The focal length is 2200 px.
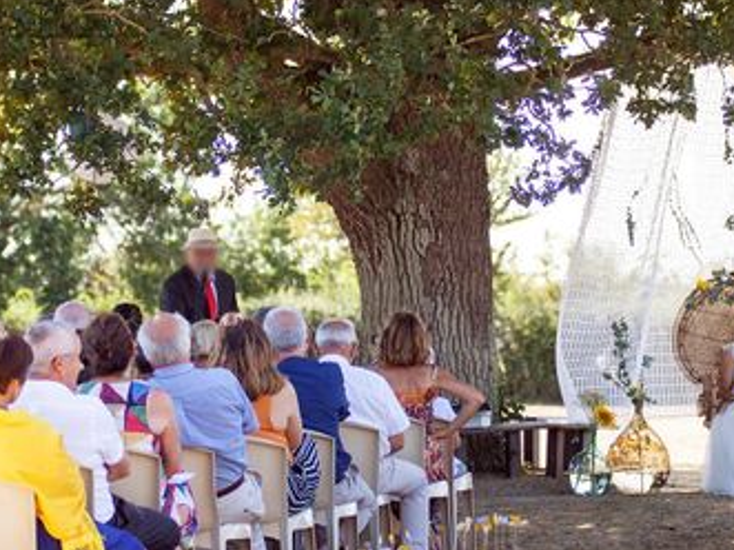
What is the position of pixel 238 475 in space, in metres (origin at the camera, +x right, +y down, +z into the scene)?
(-0.55, 0.86, 9.46)

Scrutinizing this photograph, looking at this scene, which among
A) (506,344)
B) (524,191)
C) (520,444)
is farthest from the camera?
(506,344)

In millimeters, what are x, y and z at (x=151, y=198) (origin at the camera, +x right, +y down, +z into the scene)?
(-1323, -471, 13573)

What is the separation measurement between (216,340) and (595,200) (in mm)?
8913

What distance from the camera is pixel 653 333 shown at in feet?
62.1

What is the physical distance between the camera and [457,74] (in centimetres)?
1315

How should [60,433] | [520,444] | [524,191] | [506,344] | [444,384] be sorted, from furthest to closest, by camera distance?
[506,344] → [520,444] → [524,191] → [444,384] → [60,433]

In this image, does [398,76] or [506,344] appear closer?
[398,76]

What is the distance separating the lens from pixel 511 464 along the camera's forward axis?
58.1 ft

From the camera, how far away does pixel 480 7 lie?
13.2m

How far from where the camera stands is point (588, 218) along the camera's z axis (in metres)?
18.6

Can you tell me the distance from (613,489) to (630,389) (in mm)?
852

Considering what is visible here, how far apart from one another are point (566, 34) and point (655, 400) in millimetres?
5691

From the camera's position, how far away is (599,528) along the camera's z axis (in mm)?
14052

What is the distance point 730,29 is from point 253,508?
6041 mm

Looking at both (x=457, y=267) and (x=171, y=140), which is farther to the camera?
(x=457, y=267)

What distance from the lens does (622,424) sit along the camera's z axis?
21301 millimetres

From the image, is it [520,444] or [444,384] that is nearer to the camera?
[444,384]

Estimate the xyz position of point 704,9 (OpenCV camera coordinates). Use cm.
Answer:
(230, -181, 1496)

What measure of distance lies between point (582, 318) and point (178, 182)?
69.3 ft

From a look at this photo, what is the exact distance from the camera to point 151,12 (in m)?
13.5

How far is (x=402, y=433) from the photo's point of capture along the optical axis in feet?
36.7

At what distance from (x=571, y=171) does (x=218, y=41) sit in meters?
2.46
